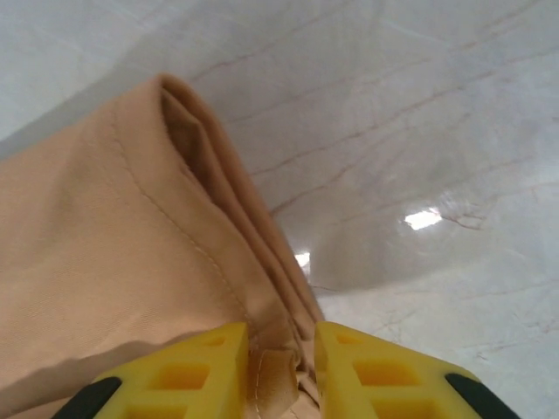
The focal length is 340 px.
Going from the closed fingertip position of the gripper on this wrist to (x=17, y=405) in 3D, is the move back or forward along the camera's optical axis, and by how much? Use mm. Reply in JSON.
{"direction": "forward", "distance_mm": 23}

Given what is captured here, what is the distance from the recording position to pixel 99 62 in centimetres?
7.9

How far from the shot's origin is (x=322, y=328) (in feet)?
0.28

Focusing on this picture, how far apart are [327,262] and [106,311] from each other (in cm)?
6.5

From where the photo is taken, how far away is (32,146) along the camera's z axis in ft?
0.28

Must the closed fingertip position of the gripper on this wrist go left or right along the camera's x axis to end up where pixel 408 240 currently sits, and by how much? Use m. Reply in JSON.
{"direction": "right", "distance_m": 0.035}

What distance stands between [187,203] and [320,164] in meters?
0.03

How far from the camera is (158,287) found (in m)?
0.09

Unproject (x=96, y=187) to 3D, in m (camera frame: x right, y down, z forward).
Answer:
(-0.042, -0.006, 0.080)

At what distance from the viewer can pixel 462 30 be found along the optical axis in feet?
0.24

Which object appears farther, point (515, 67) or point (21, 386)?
point (21, 386)

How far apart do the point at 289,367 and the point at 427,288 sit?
0.05m

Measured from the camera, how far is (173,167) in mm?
75

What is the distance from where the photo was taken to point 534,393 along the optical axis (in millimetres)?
117

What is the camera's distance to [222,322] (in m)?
0.09

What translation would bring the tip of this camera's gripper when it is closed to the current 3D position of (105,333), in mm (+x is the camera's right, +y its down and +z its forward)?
(-51, 1, 6)

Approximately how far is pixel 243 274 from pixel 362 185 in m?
0.04

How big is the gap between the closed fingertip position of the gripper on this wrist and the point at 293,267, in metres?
0.02

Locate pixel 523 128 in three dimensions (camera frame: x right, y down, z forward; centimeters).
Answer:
(5.9, -1.9, 8.1)

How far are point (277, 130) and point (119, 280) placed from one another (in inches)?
2.29

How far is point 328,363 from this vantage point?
2.73 inches

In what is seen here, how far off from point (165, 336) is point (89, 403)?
0.132 feet

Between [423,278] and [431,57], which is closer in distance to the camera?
[431,57]

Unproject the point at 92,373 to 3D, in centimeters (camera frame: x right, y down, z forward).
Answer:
(-5.7, 5.1, 10.6)

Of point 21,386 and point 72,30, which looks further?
point 21,386
